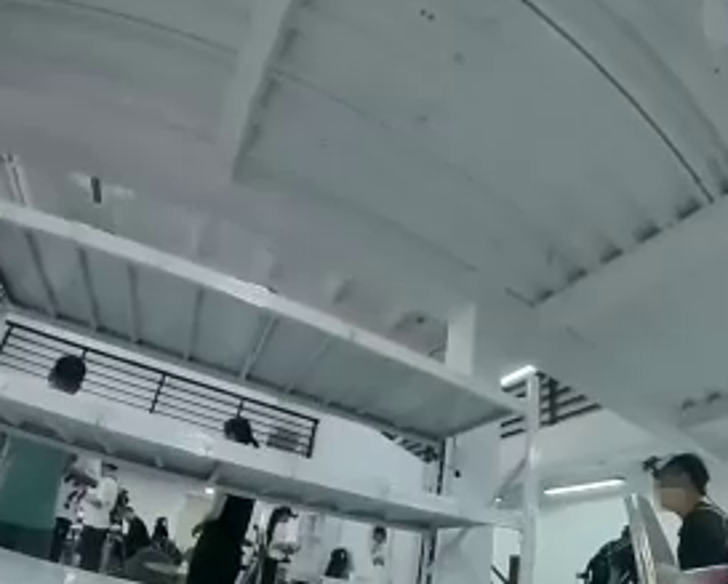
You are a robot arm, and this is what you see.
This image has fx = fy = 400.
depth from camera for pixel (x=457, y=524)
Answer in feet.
Approximately 4.1 ft.
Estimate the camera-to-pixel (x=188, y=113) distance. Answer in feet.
Approximately 6.2 ft.
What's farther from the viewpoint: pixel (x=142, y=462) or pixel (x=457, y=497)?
Pixel (x=457, y=497).
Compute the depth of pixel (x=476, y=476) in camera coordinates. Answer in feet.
Approximately 5.3 ft.
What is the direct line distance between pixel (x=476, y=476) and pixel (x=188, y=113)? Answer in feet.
Approximately 7.0 ft.
